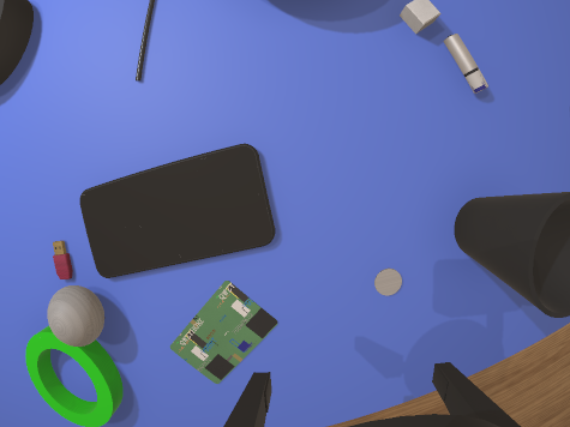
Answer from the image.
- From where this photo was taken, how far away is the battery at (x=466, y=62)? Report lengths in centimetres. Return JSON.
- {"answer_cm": 21.7}
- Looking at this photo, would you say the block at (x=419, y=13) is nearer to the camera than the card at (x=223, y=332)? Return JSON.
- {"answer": true}
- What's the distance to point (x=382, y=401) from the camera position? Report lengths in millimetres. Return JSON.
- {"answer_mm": 262}
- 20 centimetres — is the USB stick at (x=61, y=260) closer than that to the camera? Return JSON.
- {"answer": false}
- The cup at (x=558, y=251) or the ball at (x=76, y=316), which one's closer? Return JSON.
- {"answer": "cup"}
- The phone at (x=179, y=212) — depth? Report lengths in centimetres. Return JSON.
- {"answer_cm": 24.3}
